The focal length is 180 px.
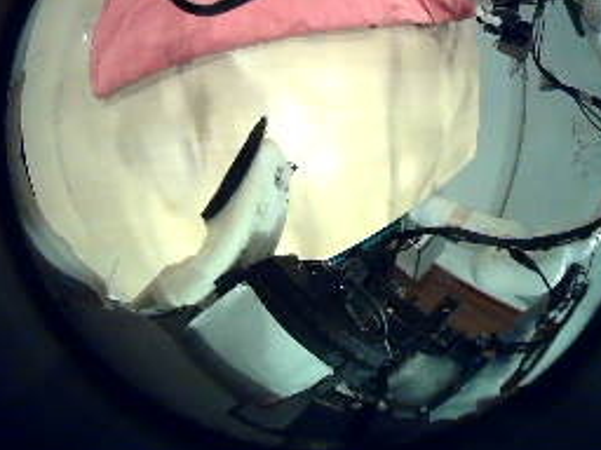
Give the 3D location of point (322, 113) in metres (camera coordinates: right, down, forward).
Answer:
(0.025, -0.132, 0.186)

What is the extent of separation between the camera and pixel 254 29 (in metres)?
0.095

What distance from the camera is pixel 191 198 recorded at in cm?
20.1

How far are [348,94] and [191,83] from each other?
0.193m

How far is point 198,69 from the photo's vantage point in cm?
11.7

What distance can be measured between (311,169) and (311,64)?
136 millimetres

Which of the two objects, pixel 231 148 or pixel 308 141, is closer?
pixel 231 148

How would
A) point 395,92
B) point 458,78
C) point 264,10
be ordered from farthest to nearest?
point 458,78 → point 395,92 → point 264,10

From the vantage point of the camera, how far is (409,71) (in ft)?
0.595

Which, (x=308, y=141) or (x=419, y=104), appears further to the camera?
(x=419, y=104)

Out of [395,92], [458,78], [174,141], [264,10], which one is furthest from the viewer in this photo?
[458,78]

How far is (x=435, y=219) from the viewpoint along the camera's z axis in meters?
0.386

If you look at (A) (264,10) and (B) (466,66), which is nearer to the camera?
(A) (264,10)

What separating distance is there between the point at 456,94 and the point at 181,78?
56.8 centimetres

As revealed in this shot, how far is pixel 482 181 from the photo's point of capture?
0.790m

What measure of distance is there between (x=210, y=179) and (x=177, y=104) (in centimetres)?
8.9

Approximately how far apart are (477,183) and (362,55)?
125.7 cm

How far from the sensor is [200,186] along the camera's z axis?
0.643ft

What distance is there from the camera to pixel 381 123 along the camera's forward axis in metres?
0.224

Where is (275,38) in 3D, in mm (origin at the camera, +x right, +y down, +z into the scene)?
(-36, -180, 111)

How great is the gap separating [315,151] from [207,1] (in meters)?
0.215

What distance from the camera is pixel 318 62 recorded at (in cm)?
14.3

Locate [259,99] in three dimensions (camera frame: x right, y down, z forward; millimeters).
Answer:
(-49, -125, 155)
